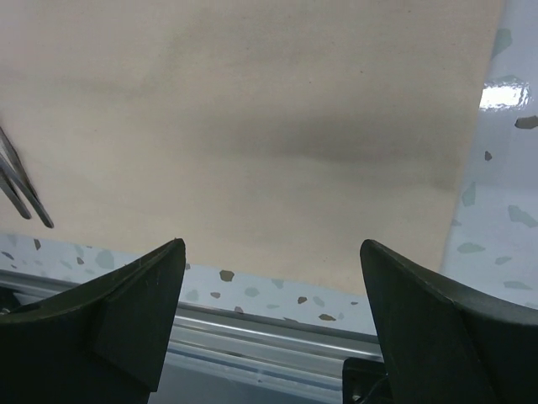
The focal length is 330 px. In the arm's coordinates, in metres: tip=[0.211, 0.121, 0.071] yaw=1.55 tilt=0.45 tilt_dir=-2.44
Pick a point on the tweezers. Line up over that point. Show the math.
Tweezers: pixel (13, 174)
Going straight down, the gripper lands at: (304, 186)
Error right in the image ≈ -0.247 m
Error up in the image ≈ -0.024 m (measured in the arm's xy plane; from this camera angle, the point appears above the landing spot)
Image right, in the arm's axes = (cos(yaw), sin(yaw)) = (cos(1.55), sin(1.55)) = (0.021, 1.000)
Image up, in the arm's axes = (-sin(yaw), cos(yaw)) = (-1.000, 0.021)
Move = error right × image right + error up × image up = -0.247 × (0.021, 1.000) + (-0.024) × (-1.000, 0.021) = (0.019, -0.248) m
Goal = tip + move = (0.211, 0.121) + (0.019, -0.248) = (0.230, -0.127) m
Length of the move = √(0.019² + (-0.248)²) = 0.249 m
Lined up before the move (within 0.02 m)? 0.249 ≥ 0.02, so no
